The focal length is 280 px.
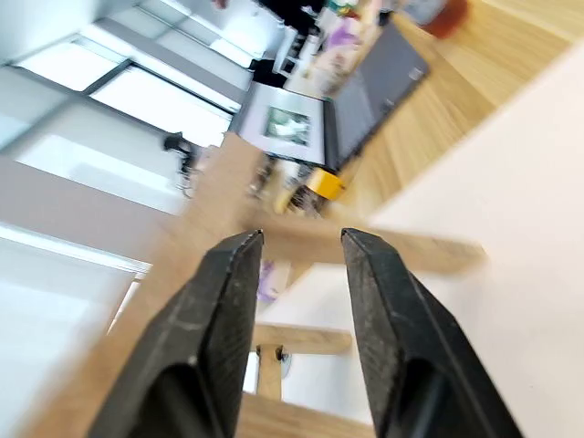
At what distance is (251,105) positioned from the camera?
727 millimetres

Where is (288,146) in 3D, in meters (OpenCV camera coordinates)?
(-0.022, -0.186, 0.637)

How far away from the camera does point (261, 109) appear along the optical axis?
0.727 m

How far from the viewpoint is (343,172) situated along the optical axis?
1.837 feet

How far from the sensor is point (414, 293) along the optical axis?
0.063 metres

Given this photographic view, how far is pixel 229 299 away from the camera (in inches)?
2.49

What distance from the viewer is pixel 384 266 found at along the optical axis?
0.226 ft

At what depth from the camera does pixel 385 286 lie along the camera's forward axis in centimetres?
6.4

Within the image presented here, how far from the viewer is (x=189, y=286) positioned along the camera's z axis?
64mm

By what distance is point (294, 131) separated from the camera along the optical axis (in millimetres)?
684
